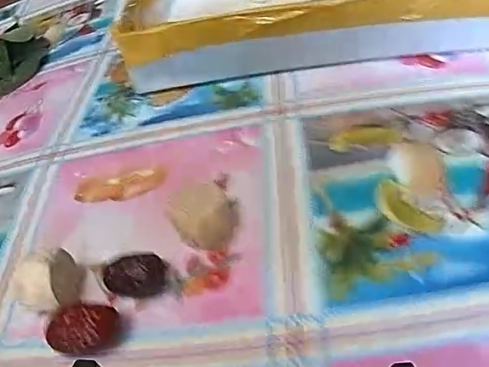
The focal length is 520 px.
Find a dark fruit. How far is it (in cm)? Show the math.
Position in the image: (138, 273)
Endpoints: (100, 275), (167, 275)
Apparent size = 167 - 100 = 67 px
True size ≈ 2.9 cm
Depth = focal length * true size / apparent size = 520 * 2.9 / 67 = 22.5 cm
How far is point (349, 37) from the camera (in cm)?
30.2
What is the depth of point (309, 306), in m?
0.20
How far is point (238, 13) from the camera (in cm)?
29.2
